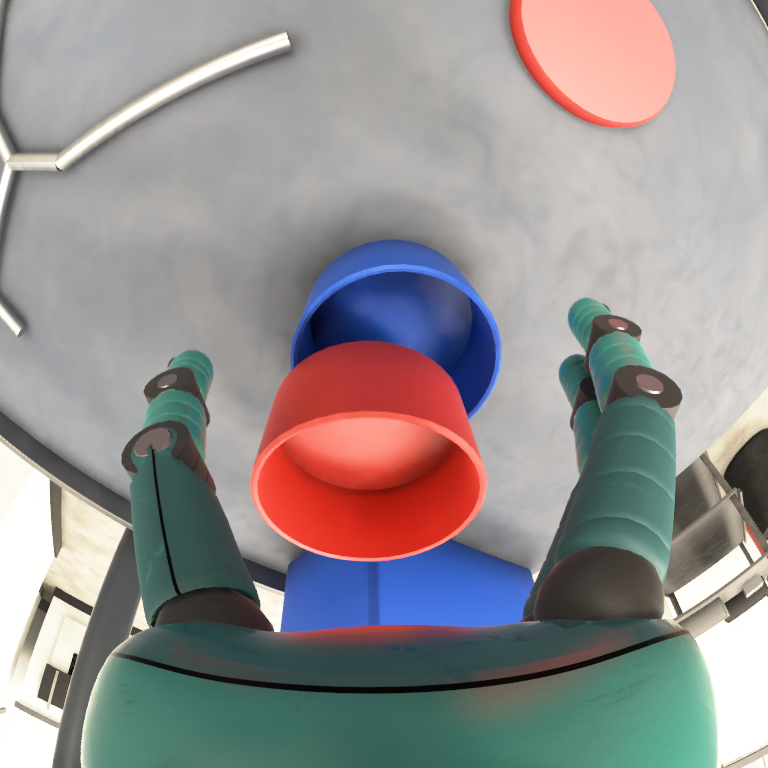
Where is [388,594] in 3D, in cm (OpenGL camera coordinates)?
(0.3, -15.3, -24.0)

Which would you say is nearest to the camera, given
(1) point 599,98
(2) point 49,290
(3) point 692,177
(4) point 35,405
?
(1) point 599,98

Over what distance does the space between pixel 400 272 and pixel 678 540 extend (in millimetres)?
1710

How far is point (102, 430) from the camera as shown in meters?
0.25

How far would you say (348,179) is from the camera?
6.57 inches

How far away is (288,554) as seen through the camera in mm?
353

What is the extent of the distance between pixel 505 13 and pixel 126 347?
304mm

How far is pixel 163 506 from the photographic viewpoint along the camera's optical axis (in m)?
0.06

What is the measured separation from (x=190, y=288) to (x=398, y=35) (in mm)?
179

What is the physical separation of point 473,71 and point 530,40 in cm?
3.5

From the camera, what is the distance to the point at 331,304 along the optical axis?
202mm

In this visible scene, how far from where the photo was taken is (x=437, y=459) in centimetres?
20.3

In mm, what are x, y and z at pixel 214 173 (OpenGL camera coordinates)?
(-88, 110, -159)

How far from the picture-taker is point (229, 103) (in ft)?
0.45

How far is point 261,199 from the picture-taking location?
16.9 cm

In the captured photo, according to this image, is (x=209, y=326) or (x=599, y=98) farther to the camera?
(x=209, y=326)

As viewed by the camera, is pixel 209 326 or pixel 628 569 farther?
pixel 209 326

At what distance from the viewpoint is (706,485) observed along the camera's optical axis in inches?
57.94

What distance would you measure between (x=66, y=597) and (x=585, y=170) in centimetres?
512.5

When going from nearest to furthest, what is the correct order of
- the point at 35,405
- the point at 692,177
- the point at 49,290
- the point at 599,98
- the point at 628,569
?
the point at 628,569
the point at 599,98
the point at 692,177
the point at 49,290
the point at 35,405

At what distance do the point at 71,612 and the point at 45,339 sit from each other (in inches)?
188.56

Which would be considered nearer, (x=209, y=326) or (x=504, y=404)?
(x=209, y=326)

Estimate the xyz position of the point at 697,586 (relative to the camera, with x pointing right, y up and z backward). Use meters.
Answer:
(2.437, -1.574, -1.846)
